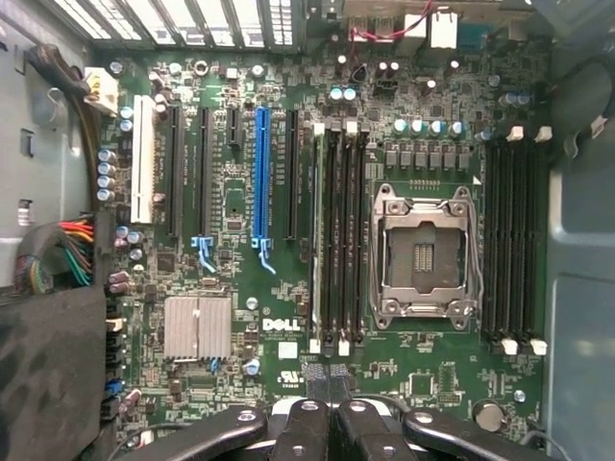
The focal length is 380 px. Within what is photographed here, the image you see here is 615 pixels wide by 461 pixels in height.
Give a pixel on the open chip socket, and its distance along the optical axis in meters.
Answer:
(427,251), 0.271 meters

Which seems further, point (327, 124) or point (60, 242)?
point (327, 124)

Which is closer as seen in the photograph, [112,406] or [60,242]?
[60,242]

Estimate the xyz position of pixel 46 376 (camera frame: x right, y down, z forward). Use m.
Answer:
(-0.130, 0.071, 0.187)

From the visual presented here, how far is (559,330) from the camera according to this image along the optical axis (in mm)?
262

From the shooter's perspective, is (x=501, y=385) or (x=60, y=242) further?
(x=501, y=385)

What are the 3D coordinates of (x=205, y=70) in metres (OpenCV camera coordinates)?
(-0.072, -0.117, 0.268)

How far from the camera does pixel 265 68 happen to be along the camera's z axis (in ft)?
0.888

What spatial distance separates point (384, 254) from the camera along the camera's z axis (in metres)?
0.266

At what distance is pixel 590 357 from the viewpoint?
234mm

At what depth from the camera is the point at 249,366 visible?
0.860 ft

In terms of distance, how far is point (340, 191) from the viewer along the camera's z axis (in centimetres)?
27.0

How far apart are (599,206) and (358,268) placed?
0.509 feet

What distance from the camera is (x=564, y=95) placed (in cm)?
25.9

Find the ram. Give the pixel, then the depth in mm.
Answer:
[317,241], 263 mm

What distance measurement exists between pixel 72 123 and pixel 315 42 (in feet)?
0.576

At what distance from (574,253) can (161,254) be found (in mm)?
282

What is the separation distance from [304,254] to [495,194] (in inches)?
5.70

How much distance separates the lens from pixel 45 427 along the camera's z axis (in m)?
0.188
